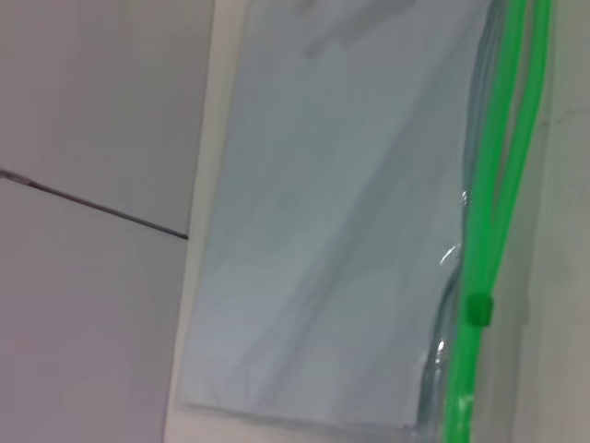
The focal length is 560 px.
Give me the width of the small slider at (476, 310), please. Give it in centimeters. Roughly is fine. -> Around 1 cm across.
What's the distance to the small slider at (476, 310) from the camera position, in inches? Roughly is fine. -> It's 10 in away.
